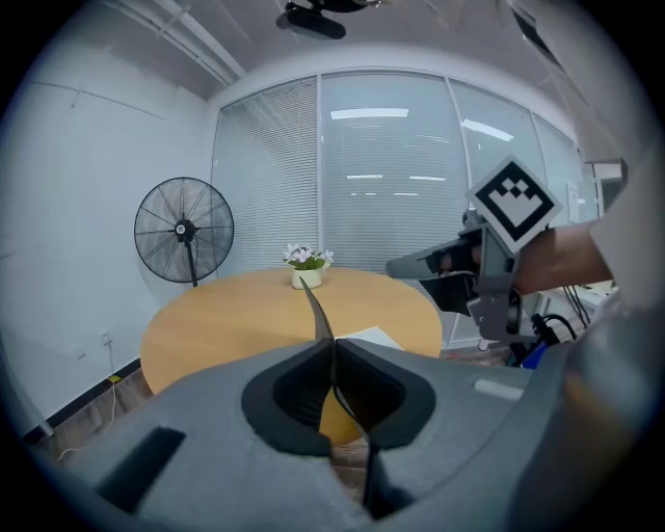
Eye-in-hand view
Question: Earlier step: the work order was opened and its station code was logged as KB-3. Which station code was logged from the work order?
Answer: The logged station code was KB-3.

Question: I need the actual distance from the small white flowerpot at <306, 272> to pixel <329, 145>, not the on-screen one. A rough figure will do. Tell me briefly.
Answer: The distance is about 0.96 m.

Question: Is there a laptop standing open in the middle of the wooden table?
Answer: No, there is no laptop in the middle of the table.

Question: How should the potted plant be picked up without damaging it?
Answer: Gently grip the pot, avoiding the petals.

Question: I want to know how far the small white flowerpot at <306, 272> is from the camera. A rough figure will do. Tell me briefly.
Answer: It's 0.62 m away.

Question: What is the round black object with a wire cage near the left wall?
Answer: It is a large standing fan.

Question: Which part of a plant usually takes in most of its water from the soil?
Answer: The roots usually take in most of a plant's water.

